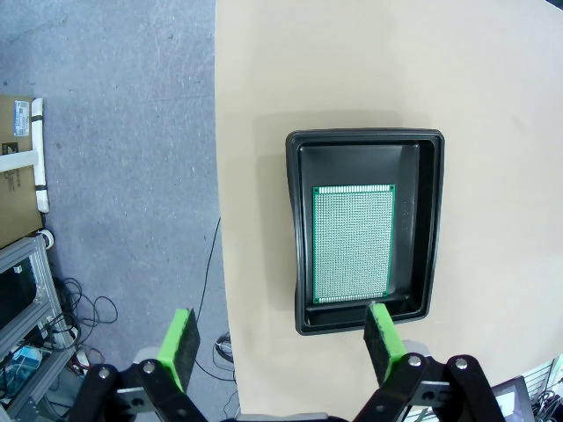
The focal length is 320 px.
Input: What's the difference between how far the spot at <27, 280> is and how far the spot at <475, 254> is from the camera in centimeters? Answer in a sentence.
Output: The gap is 76.6 centimeters.
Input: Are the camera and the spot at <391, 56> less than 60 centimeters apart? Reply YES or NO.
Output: YES.
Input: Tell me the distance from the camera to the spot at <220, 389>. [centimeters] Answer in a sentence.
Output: The camera is 146.0 centimeters from the spot at <220, 389>.
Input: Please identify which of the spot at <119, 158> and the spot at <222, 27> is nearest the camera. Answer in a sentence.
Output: Pretty sure it's the spot at <222, 27>.
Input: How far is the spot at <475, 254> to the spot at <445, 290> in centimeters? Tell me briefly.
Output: Around 5.6 centimeters.
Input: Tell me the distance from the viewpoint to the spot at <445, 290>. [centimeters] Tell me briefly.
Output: 32.6 centimeters or so.
